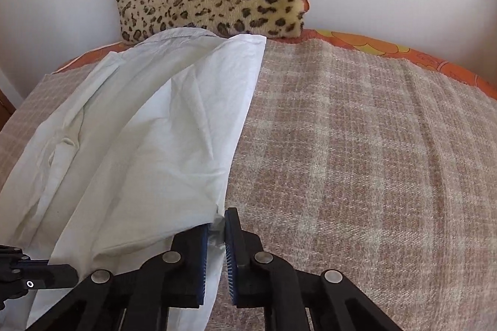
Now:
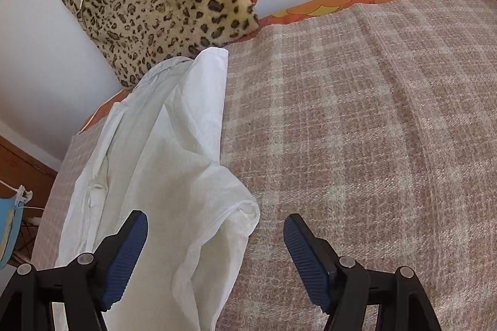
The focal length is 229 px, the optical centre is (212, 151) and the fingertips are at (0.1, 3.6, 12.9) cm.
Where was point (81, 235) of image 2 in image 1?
[32, 193]
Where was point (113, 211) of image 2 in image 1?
[79, 180]
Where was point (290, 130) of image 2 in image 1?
[335, 156]
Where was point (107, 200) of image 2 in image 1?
[73, 163]
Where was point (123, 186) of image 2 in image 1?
[99, 153]
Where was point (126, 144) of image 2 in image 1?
[113, 102]
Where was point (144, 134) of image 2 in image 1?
[138, 100]
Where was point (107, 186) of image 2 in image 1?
[78, 146]
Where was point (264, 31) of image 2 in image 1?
[312, 43]
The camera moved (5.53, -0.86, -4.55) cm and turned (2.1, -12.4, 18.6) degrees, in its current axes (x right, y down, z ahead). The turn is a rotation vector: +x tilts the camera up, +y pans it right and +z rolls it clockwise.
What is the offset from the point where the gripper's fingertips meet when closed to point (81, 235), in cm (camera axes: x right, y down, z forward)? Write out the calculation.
Match in image 1: (32, 193)
Lens distortion: too large to triangulate
Depth ≈ 25.9 cm
Right of the camera ≈ -17.7 cm
Down from the camera ≈ 11.4 cm
From the fingertips = (right, down, depth) - fingertips = (-17.7, 11.4, 25.9) - (0.1, 3.6, 12.9) = (-17.8, 7.8, 13.0) cm
Between the fingers? no
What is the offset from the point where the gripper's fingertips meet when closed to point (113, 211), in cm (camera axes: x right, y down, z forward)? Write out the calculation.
Match in image 1: (79, 180)
Lens distortion: noticeable, but triangulation still works here
Corrected for the turn = (79, 180) rotated by (-2.1, 12.4, -18.6) degrees = (153, 216)
Parallax in x = 153 - 113 = 40 px
Pixels from centre = 153 - 212 = -59 px
Depth = (focal length · move right - pixels from centre · move ahead) / parallax = (229 · 5.53 - (-59) · (-4.55)) / 40 = (1266.37 - 268.45) / 40 = 997.92 / 40 = 24.9 cm
Right of the camera ≈ -11.8 cm
Down from the camera ≈ 7.3 cm
From the fingertips = (right, down, depth) - fingertips = (-11.8, 7.3, 24.9) - (0.1, 3.6, 12.9) = (-11.9, 3.7, 12.0) cm
Between the fingers? no
